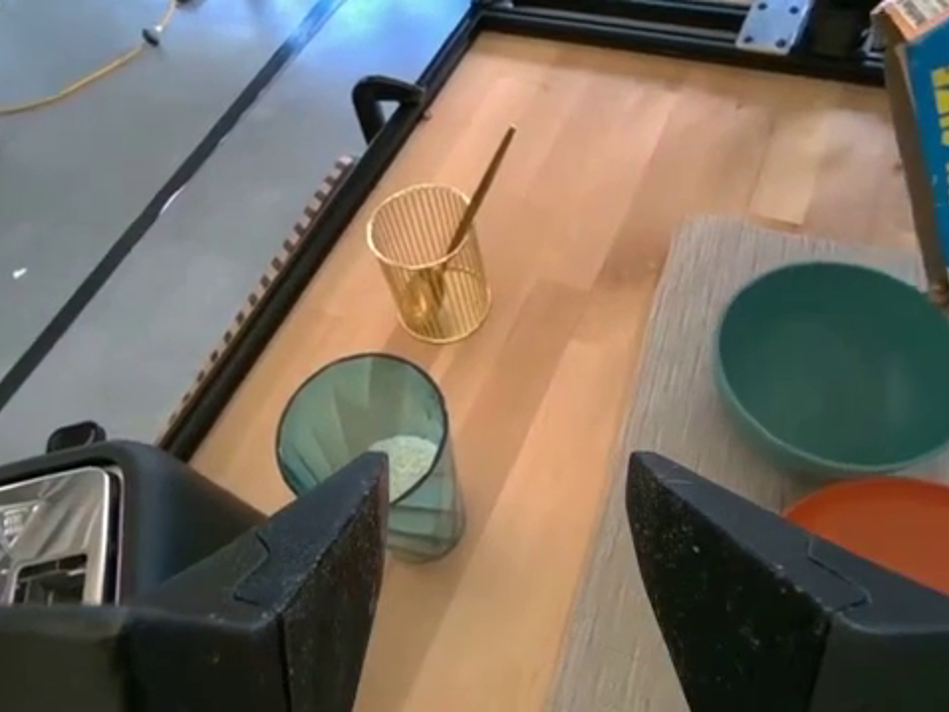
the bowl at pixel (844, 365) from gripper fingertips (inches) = 16.9
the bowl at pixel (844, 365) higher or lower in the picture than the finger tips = higher
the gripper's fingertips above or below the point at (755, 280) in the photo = below
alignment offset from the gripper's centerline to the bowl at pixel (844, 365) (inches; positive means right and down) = 10.5, 3.9
